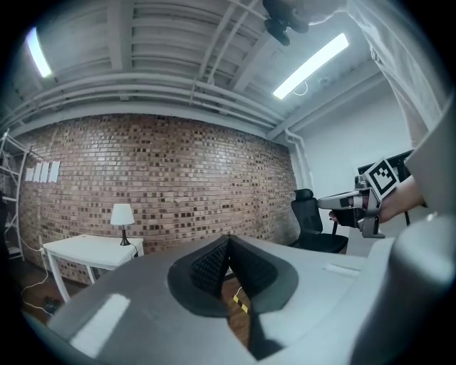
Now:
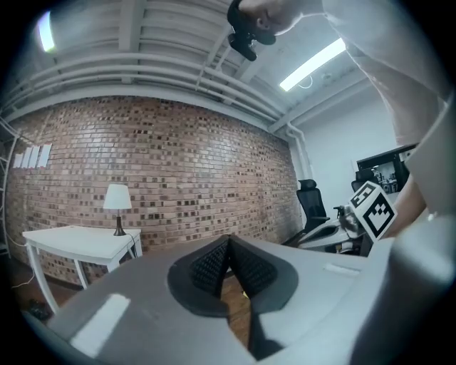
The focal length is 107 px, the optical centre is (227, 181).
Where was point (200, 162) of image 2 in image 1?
[195, 176]
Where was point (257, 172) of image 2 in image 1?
[253, 181]
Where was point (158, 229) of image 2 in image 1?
[158, 238]
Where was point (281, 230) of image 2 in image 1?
[277, 238]
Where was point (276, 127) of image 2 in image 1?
[274, 134]
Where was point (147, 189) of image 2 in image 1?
[147, 203]
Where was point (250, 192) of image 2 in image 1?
[245, 203]
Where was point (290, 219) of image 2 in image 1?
[288, 226]
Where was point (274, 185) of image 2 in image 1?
[271, 194]
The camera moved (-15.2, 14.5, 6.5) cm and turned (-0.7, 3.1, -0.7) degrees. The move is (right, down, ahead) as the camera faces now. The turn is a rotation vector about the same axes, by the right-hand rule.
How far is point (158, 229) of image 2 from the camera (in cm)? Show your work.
Same point in image 1: (158, 238)
Lens distortion: too large to triangulate
Estimated depth ~ 87.4 cm
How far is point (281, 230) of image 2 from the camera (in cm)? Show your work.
Same point in image 1: (277, 238)
Lens distortion: too large to triangulate
Estimated depth ~ 172.5 cm
